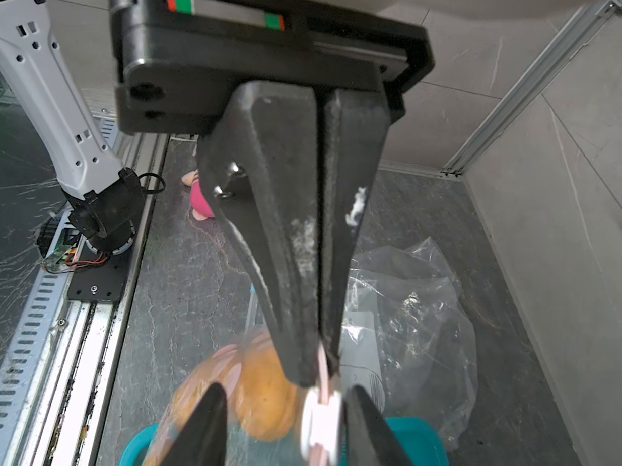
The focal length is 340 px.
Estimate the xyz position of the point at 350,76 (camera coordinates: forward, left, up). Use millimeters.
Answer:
(98, -11, 44)

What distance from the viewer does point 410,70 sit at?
123mm

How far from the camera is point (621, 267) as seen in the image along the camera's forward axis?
0.569 metres

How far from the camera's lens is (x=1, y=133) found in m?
0.547

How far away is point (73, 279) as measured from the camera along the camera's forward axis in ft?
1.545

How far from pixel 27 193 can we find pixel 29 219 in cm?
4.6

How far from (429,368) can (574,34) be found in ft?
2.021

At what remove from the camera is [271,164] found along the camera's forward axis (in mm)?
89

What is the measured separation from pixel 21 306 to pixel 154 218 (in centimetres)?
20.8

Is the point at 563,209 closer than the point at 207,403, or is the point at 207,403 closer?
the point at 207,403

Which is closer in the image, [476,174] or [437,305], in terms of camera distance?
[437,305]

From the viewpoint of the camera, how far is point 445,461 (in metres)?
0.409

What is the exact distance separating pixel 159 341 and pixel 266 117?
47.1 centimetres

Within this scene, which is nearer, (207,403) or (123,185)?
(207,403)

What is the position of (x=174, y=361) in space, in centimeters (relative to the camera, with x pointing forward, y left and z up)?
(47.0, 19.0, -16.3)

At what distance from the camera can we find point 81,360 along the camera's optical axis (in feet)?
1.435

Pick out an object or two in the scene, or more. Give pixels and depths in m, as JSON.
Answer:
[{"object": "slider", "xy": [319, 420], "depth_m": 0.095}]

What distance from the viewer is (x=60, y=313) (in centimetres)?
45.0
